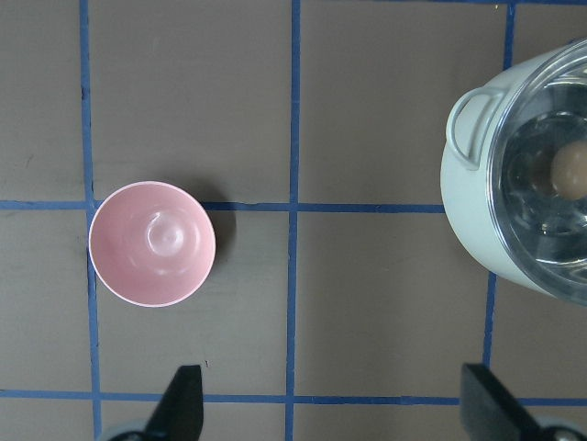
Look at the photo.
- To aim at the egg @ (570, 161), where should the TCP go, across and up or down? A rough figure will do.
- 10 inches right and 4 inches up
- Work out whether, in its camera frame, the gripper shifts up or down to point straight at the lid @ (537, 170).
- up
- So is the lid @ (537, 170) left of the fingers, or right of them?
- right
